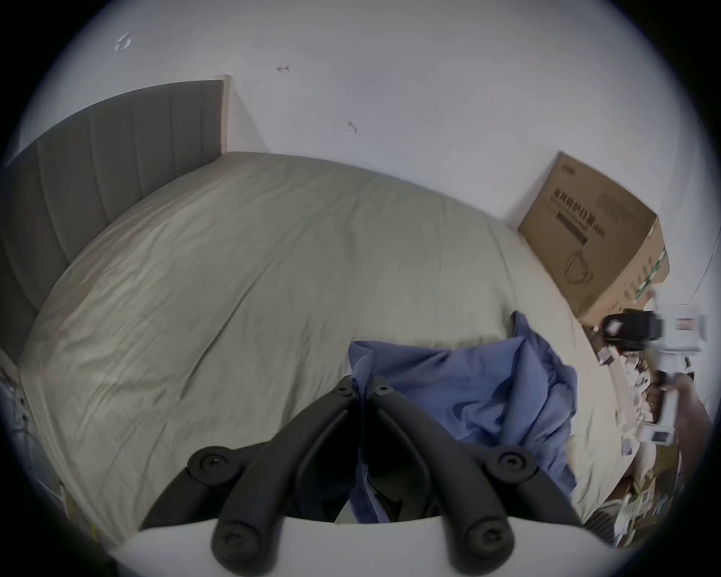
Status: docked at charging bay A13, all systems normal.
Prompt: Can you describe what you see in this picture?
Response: My gripper is holding a piece of blue fabric over a bed with a pale green sheet, with a grey headboard on the left and a cardboard box on the right.

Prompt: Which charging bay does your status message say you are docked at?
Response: Bay A13

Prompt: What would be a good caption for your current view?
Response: A gripper handles blue cloth on a bed.

Prompt: Next: depth of the surface at <363, 248> minus depth of the point at <487, 386>. Reply in plain English.
Response: Close to 0.155 meters.

Prompt: How far is the bed at <233, 280> from me, looking through this camera? Reply in plain English.
Response: Looks like 0.272 meters.

